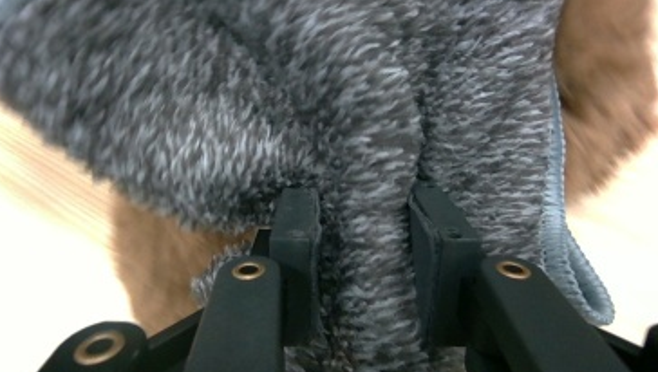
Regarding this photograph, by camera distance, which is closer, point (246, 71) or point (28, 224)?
point (246, 71)

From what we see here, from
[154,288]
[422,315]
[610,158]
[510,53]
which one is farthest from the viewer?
[610,158]

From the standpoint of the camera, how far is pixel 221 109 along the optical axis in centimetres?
10.0

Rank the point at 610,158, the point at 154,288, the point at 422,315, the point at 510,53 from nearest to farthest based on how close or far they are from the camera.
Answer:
1. the point at 422,315
2. the point at 510,53
3. the point at 154,288
4. the point at 610,158

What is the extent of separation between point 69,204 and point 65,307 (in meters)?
0.053

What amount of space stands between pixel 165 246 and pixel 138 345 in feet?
0.476

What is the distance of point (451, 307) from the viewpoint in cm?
8.0

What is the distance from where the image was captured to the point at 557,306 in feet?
0.206

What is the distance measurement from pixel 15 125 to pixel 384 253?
0.235 meters

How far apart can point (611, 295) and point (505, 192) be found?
0.124m

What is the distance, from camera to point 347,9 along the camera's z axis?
3.48 inches

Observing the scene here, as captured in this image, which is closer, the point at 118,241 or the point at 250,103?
the point at 250,103

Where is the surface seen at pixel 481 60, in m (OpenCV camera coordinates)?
(0.042, -0.035, 0.108)

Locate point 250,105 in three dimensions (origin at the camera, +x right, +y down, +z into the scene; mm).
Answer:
(-20, -21, 101)

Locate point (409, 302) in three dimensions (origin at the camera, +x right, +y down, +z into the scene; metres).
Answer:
(0.019, 0.027, 0.092)

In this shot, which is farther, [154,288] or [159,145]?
[154,288]

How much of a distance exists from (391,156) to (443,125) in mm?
27

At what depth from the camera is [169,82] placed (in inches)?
3.75

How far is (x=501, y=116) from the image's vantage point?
0.369 ft

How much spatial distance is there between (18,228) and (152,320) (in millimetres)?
87

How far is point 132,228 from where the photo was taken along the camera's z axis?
0.196 metres

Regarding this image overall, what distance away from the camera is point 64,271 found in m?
0.186

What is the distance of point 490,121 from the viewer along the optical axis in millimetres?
112
